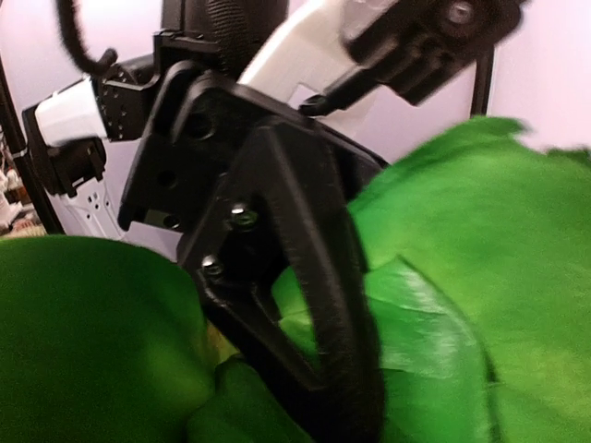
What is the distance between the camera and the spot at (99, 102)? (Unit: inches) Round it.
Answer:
About 8 in
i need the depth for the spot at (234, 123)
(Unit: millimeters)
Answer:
About 82 mm
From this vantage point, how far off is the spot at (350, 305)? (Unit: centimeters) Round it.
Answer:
About 6 cm
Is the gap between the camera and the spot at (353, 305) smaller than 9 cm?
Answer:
Yep
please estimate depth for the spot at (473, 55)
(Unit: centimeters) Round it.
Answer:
About 8 cm
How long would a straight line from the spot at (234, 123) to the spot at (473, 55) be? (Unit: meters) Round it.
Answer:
About 0.07 m
